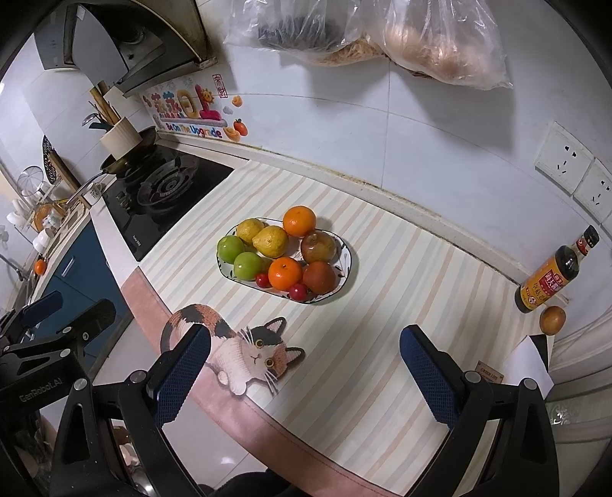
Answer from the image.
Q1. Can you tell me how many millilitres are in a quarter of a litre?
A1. A quarter of a litre is 250 millilitres.

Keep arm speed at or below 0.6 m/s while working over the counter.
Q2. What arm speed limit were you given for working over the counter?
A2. 0.6 m/s

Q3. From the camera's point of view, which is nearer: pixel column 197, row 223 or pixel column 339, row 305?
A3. pixel column 339, row 305

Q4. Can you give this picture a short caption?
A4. A plate of assorted fruit sits on a striped kitchen counter between two robot grippers.

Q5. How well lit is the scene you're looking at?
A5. The kitchen is evenly and brightly lit, with soft shadows on the wall and counter.

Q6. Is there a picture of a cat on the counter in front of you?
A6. Yes, there is.

